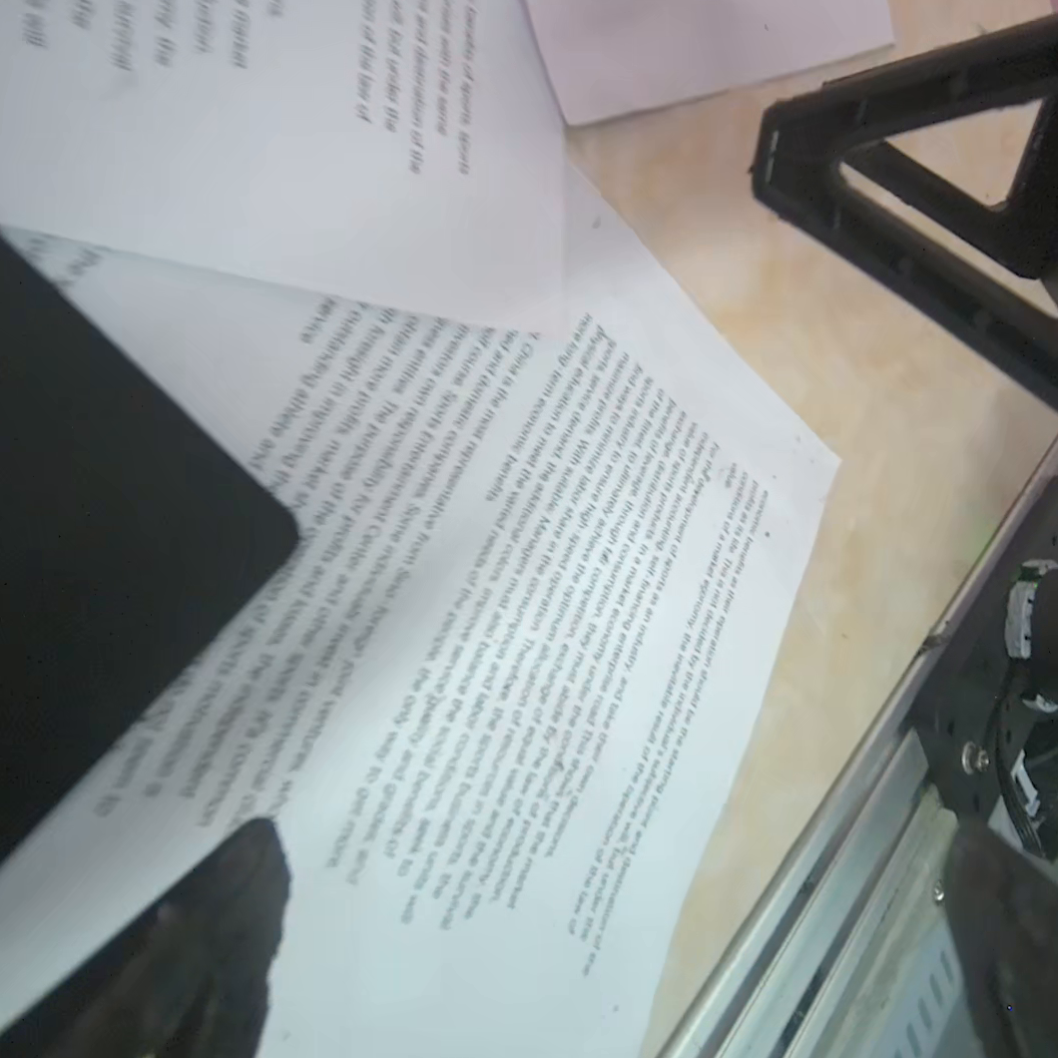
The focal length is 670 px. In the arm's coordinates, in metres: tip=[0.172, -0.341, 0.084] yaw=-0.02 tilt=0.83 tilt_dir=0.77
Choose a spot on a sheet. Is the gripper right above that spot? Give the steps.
Sheet: at (224, 74)
Where the gripper would land: (395, 735)
Offset right in the picture ≈ -0.040 m
Offset up in the picture ≈ 0.133 m
Picture right, in the arm's axes = (cos(yaw), sin(yaw)) = (cos(-0.02), sin(-0.02)) = (1.000, -0.020)
Picture up, in the arm's axes = (-sin(yaw), cos(yaw)) = (0.020, 1.000)
Move = offset right × picture right + offset up × picture up = -0.040 × (1.000, -0.020) + 0.133 × (0.020, 1.000) = (-0.037, 0.134) m
Target = tip + move = (0.172, -0.341) + (-0.037, 0.134) = (0.135, -0.207) m
Length of the move = √((-0.037)² + 0.134²) = 0.139 m
Lined up (within 0.02 m)? 0.139 ≥ 0.02, so no
